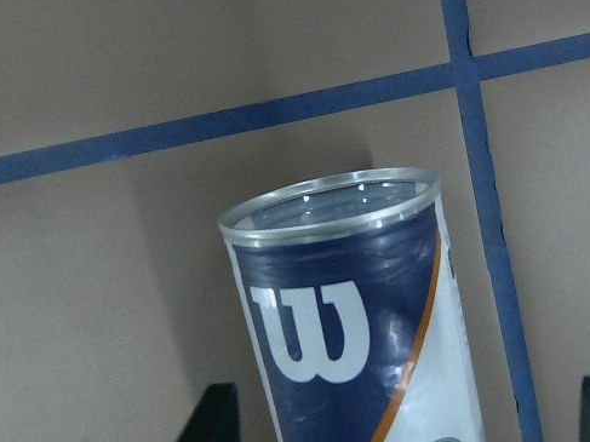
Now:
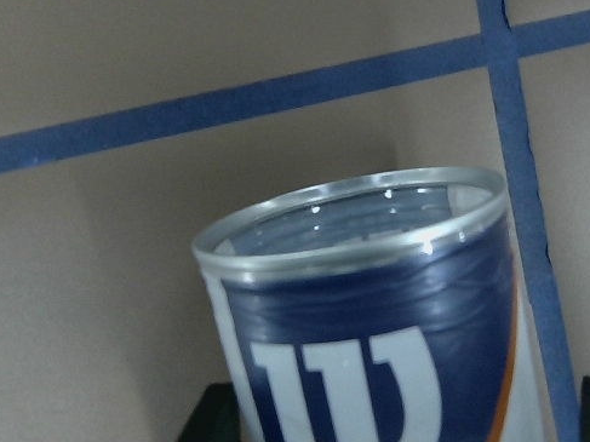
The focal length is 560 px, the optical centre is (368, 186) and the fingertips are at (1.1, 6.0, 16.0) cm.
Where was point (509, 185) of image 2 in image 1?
[472, 179]
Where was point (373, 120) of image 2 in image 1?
[365, 129]
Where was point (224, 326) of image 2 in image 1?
[237, 275]
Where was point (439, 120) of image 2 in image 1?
[417, 129]
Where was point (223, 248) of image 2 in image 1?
[240, 225]
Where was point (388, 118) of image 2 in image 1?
[377, 127]
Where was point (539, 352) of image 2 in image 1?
[495, 309]
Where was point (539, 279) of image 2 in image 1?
[496, 251]
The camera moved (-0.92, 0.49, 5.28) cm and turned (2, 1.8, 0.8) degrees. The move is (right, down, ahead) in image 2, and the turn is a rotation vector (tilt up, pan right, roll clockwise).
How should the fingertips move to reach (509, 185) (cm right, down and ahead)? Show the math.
In image 1: (472, 179)
Lens distortion: small
With the camera's turn undone = (472, 179) rotated by (-2, -1.8, -0.8) degrees = (454, 197)
Disparity in x = 454 − 509 = -55 px
Pixels from centre = 454 − 368 = 86 px
Depth = (focal length × move right − pixels from centre × move ahead) / disparity = (560 × (-0.92) − 86 × 5.28) / (-55) = (-515.2 − 454.08) / (-55) = -969.28 / (-55) = 17.6 cm
Right of the camera = (x − centre x) × depth / focal length = (509 − 368) × 17.6 / 560 = 4.4 cm
Down from the camera = (y − centre y) × depth / focal length = (185 − 186) × 17.6 / 560 = 0.0 cm
Offset = (right, down, depth) − fingertips = (4.4, 0.0, 17.6) − (1.1, 6.0, 16.0) = (3.3, -6.0, 1.6) cm
Between the fingers? no
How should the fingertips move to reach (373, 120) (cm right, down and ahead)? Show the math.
In image 1: (365, 129)
Lens distortion: small
With the camera's turn undone = (365, 129) rotated by (-2, -1.8, -0.8) degrees = (347, 149)
Disparity in y = 149 − 120 = 29 px
Pixels from centre = 149 − 186 = -37 px
Depth = (focal length × move down − pixels from centre × move ahead) / disparity = (560 × 0.49 − (-37) × 5.28) / 29 = (274.4 − (-195.36)) / 29 = 469.76 / 29 = 16.2 cm
Right of the camera = (x − centre x) × depth / focal length = (373 − 368) × 16.2 / 560 = 0.1 cm
Down from the camera = (y − centre y) × depth / focal length = (120 − 186) × 16.2 / 560 = -1.9 cm
Offset = (right, down, depth) − fingertips = (0.1, -1.9, 16.2) − (1.1, 6.0, 16.0) = (-1.0, -7.9, 0.2) cm
Between the fingers? no
